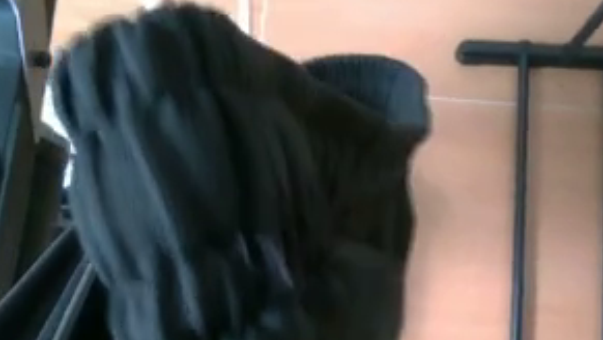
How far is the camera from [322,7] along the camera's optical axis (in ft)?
4.294

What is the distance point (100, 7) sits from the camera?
1345mm

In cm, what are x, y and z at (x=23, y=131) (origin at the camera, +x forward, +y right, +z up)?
(42.3, -16.8, 2.2)

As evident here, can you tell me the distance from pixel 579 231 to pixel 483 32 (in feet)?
1.361

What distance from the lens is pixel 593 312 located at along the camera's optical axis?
1.143 metres

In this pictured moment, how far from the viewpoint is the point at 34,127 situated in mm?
439

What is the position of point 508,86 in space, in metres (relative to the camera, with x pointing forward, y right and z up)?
(1.247, 0.391, 0.156)

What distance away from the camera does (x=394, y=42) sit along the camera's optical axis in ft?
4.206

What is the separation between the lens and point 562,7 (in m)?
1.273

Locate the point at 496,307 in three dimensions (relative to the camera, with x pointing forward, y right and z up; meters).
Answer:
(1.160, 0.352, -0.248)

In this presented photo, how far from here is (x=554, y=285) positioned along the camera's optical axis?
1.160m

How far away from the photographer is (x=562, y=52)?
1.222 metres

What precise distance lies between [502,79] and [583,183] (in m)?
0.245

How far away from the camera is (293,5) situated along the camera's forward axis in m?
1.314
